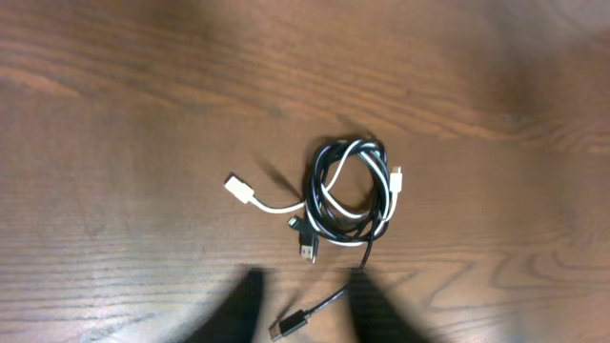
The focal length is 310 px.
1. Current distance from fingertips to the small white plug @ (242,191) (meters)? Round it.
0.22m
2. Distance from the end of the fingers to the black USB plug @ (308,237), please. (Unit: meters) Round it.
0.23m
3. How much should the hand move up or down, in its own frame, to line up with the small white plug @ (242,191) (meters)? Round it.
down 0.08m
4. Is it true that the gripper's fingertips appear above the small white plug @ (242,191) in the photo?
no
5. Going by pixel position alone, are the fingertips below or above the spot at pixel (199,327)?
above
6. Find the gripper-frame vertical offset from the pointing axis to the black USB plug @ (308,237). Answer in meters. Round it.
down 0.13m
